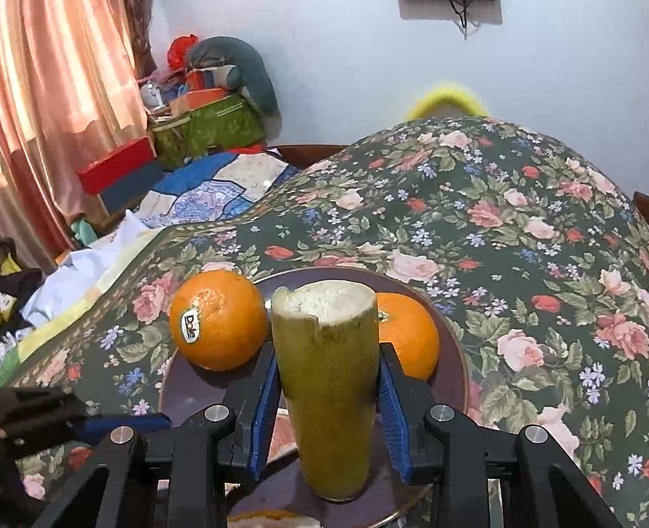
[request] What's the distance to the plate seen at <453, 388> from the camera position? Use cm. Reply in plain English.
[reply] Seen from the camera, the plate seen at <453, 388> lies at a depth of 16.0 cm.
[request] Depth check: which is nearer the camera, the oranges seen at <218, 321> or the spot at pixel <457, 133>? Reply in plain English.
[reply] Comparing the oranges seen at <218, 321> with the spot at pixel <457, 133>, the nearer to the camera is the oranges seen at <218, 321>.
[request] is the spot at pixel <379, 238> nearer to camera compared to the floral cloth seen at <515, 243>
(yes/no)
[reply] No.
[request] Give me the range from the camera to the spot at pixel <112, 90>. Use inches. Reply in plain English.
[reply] Measured from the camera, the spot at pixel <112, 90> is 48.9 in away.
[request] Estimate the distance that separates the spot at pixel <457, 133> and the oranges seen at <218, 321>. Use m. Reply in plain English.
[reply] The actual distance between the spot at pixel <457, 133> and the oranges seen at <218, 321> is close to 0.455 m.
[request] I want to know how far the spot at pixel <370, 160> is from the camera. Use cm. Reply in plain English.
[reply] Looking through the camera, the spot at pixel <370, 160> is about 53.1 cm away.
